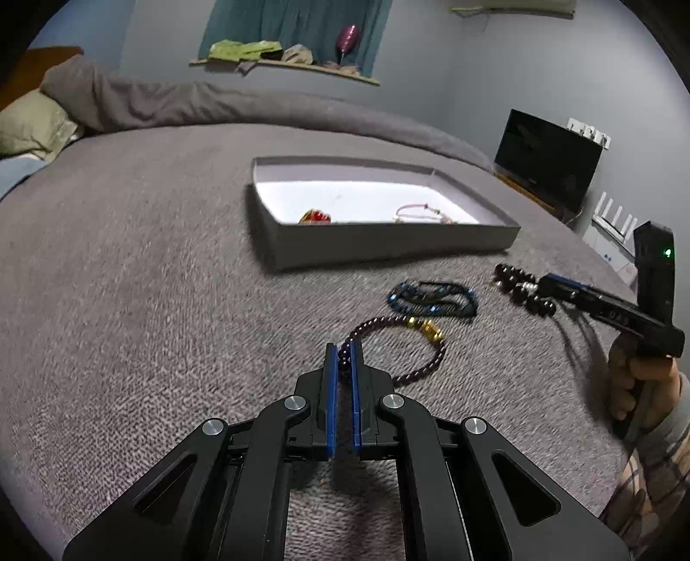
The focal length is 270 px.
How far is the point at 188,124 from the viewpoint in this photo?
1.934 feet

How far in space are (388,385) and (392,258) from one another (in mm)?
143

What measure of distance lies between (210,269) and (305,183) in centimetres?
20.1

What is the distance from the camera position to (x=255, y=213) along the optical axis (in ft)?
0.797

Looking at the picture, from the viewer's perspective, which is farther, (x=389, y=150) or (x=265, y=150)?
(x=389, y=150)

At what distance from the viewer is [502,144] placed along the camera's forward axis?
1.386m

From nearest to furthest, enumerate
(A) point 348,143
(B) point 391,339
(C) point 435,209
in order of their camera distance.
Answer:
1. (B) point 391,339
2. (C) point 435,209
3. (A) point 348,143

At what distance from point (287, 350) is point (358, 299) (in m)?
0.063

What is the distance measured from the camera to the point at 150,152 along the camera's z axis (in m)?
0.372

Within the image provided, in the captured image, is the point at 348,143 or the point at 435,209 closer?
the point at 435,209

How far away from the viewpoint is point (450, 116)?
6.481ft

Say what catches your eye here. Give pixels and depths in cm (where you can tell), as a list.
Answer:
- blue bead bracelet (431, 298)
- dark monitor (548, 160): 110.0 cm
- pink cord bracelet (425, 212)
- purple bead bracelet (425, 367)
- grey box (388, 242): 20.2 cm

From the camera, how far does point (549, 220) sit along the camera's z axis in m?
0.569

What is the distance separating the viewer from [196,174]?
0.982 feet

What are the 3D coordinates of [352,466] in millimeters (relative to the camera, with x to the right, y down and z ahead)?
(3, 79, 96)

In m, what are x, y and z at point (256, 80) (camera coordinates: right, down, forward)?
(-0.705, -1.628, 1.570)

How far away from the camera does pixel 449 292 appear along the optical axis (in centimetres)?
19.6

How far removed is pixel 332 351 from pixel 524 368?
0.141m
